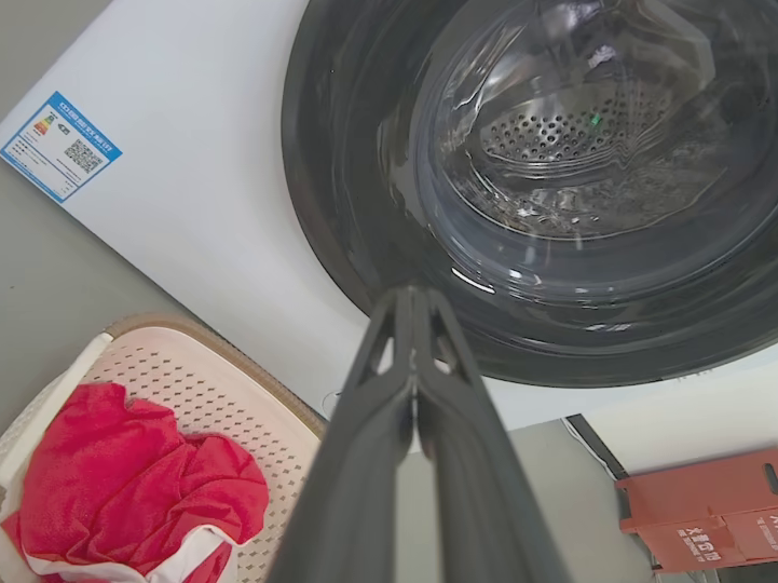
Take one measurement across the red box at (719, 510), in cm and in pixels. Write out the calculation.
Actual size: about 30.3 cm
Edge pixels: (710, 462), (730, 564)
Apparent size = sqrt((730 - 710)^2 + (564 - 462)^2) = 104 px
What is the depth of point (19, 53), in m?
0.556
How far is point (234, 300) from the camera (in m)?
0.579
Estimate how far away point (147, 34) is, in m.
0.401
